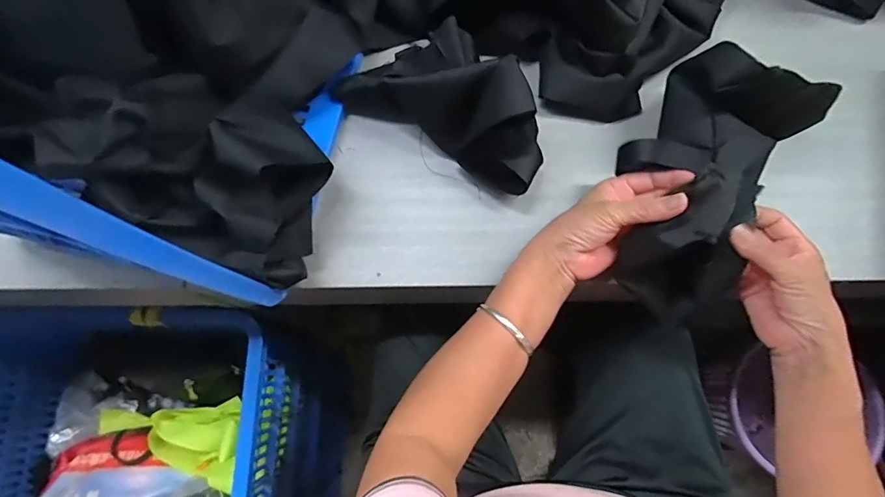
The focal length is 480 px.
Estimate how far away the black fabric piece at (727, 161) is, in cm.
42.8
